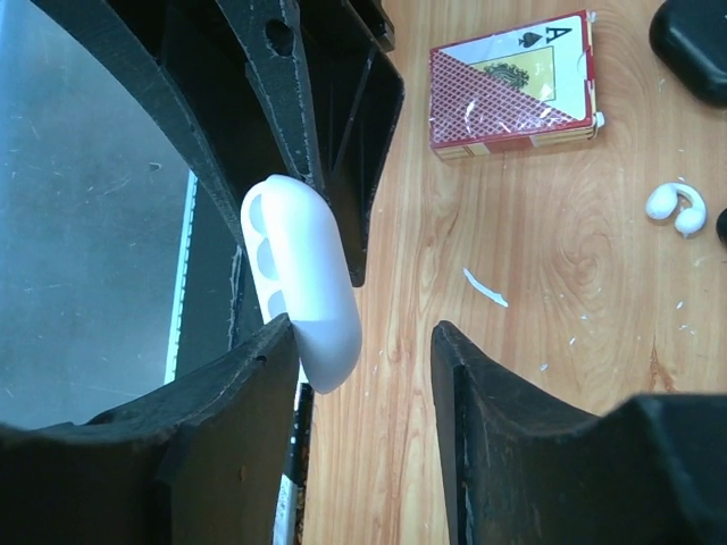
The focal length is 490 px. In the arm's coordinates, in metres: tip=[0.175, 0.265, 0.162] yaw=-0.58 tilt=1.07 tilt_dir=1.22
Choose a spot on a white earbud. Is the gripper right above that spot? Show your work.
White earbud: at (663, 199)
Going straight down, the gripper lands at: (364, 328)
Gap right in the image ≈ 0.100 m
Gap up in the image ≈ 0.064 m
Image right, in the arm's axes = (cos(yaw), sin(yaw)) = (cos(-0.58), sin(-0.58)) = (0.836, -0.548)
Image up, in the arm's axes = (-sin(yaw), cos(yaw)) = (0.548, 0.836)
Move = gap right · image right + gap up · image up = 0.100 · (0.836, -0.548) + 0.064 · (0.548, 0.836) = (0.119, -0.001) m
Goal = tip + move = (0.175, 0.265) + (0.119, -0.001) = (0.294, 0.264) m
Length of the move = √(0.119² + (-0.001)²) = 0.119 m
Lined up (within 0.02 m)? 0.119 ≥ 0.02, so no
